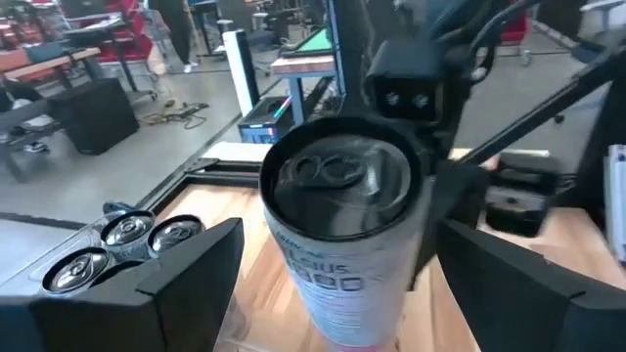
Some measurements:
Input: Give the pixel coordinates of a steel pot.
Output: Not in this picture
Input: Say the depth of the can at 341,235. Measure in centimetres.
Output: 9.5
